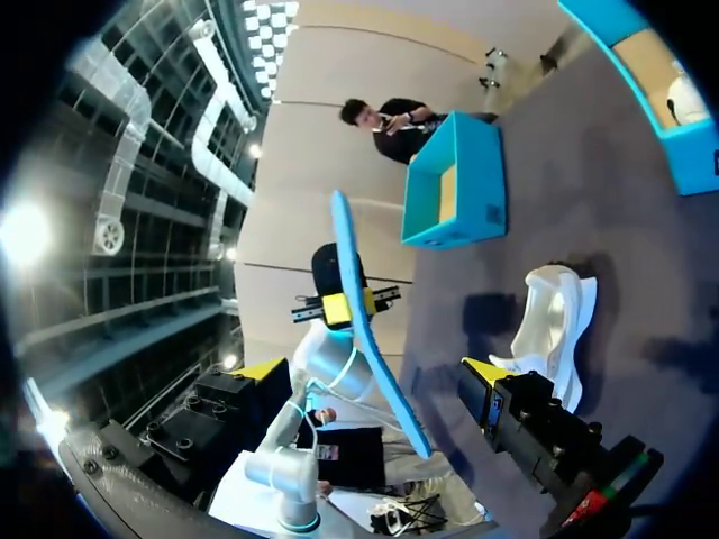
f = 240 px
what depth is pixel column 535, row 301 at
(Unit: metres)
0.294 m
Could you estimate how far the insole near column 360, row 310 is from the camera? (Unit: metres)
0.172 m
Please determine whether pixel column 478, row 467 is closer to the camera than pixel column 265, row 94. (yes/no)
Yes
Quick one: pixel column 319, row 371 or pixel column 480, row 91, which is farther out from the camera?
Pixel column 480, row 91
